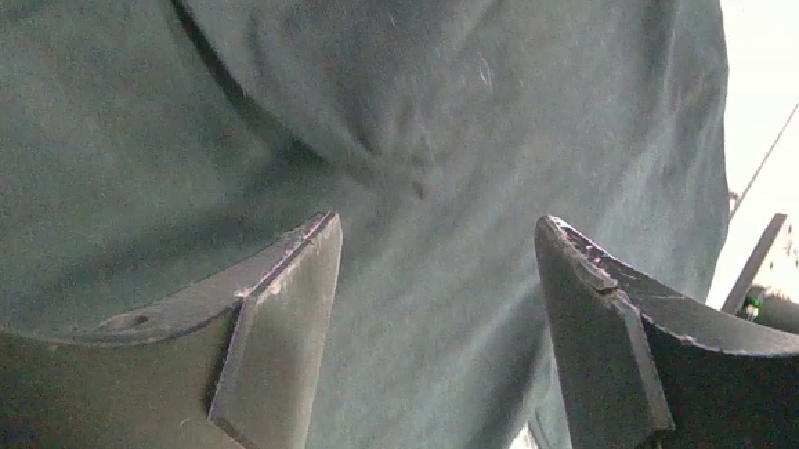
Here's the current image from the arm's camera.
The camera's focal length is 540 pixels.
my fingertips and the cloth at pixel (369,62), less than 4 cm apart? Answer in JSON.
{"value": false}
